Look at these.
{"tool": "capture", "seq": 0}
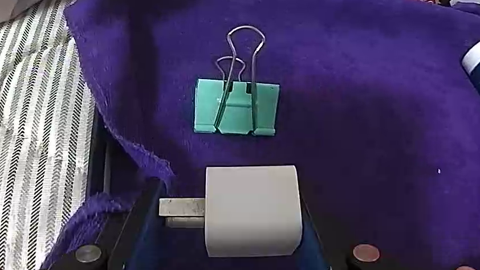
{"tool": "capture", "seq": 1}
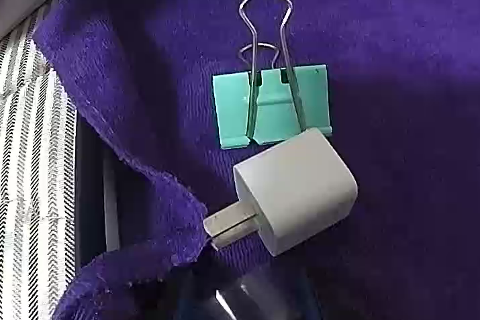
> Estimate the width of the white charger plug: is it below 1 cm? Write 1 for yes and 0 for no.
0
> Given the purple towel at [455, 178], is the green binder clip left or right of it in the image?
Left.
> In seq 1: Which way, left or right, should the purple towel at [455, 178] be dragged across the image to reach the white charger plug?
Left.
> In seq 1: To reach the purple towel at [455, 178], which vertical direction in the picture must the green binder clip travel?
Down.
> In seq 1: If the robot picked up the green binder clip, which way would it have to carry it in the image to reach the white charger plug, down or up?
Down.
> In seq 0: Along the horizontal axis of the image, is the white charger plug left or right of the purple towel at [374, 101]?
Left.
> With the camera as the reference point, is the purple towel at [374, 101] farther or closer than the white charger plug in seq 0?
Farther.
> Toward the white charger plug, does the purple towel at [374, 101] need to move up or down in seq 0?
Down.
